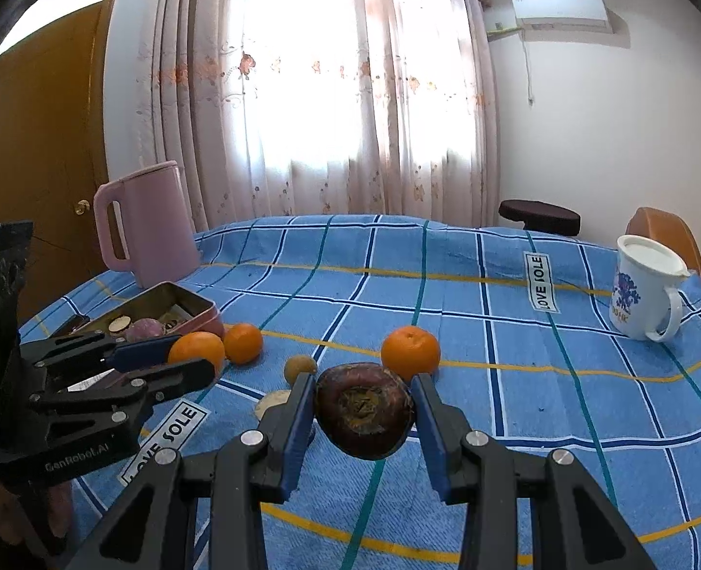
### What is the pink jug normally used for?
Holding and pouring drinks

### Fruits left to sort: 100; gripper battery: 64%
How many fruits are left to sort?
100 fruits

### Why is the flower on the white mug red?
The flower on the white mug is blue, not red.

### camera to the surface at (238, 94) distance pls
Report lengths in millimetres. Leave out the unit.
959

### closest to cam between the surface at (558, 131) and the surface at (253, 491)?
surface at (253, 491)

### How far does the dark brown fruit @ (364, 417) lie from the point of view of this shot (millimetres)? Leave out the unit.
101

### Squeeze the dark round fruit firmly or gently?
Gently

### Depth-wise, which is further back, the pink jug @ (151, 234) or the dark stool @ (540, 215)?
dark stool

